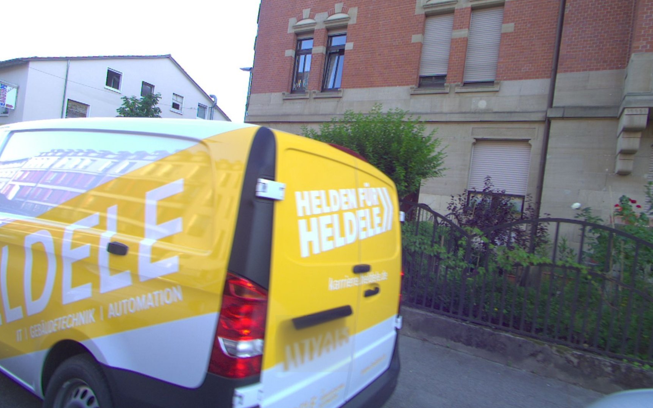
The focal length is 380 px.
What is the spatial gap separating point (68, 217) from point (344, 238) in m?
1.48

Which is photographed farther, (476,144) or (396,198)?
(476,144)

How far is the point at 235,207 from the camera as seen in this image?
1.51 meters

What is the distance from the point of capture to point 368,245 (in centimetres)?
221

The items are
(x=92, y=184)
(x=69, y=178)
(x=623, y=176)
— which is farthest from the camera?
(x=623, y=176)

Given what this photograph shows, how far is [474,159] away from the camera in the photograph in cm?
1040

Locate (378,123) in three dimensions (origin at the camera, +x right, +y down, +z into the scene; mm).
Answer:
(639, -952, 4636)

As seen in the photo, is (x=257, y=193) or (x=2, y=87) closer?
(x=257, y=193)

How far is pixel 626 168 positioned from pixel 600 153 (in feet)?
2.25

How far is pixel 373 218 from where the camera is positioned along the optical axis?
2289 mm

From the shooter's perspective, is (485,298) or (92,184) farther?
(485,298)

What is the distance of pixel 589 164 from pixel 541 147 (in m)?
1.17

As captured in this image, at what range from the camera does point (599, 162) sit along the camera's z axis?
8.47 meters

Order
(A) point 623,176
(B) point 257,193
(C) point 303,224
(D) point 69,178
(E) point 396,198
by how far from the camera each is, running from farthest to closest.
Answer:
(A) point 623,176, (E) point 396,198, (D) point 69,178, (C) point 303,224, (B) point 257,193

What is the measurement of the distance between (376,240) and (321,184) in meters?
0.67

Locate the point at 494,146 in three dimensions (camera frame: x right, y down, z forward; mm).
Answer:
(4611, -1511, 10176)

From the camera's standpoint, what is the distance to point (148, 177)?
179cm

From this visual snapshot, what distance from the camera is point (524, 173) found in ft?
31.9

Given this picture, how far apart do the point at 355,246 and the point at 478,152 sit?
30.8 ft

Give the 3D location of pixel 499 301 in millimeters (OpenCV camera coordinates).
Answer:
(2067, 1120, 4369)

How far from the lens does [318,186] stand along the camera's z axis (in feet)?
5.74

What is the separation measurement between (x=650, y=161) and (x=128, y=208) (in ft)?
33.4

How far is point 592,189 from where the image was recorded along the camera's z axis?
8491 millimetres
